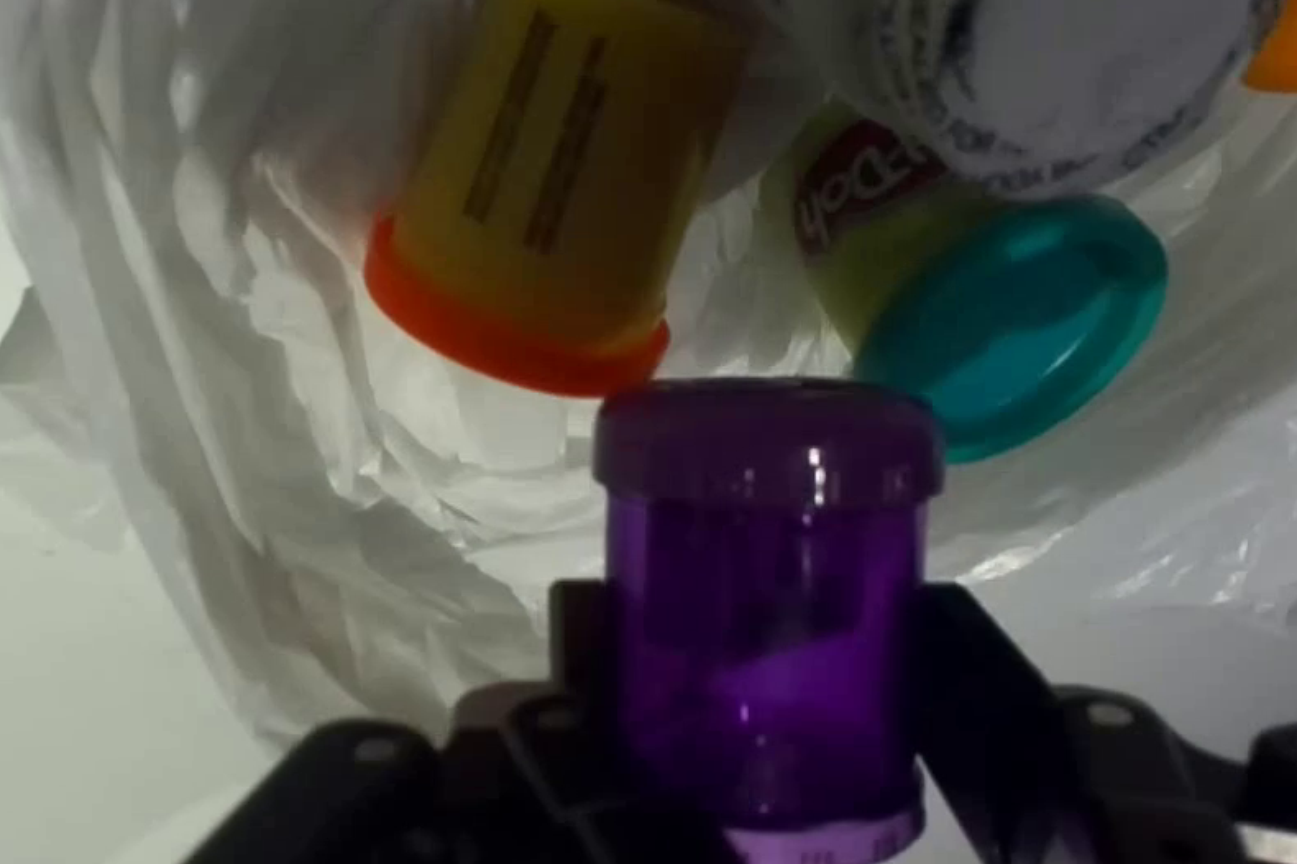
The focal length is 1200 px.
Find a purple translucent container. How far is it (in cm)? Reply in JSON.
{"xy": [769, 478], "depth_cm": 13.4}
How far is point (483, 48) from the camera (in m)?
0.174
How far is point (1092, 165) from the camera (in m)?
0.134
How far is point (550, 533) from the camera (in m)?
0.262
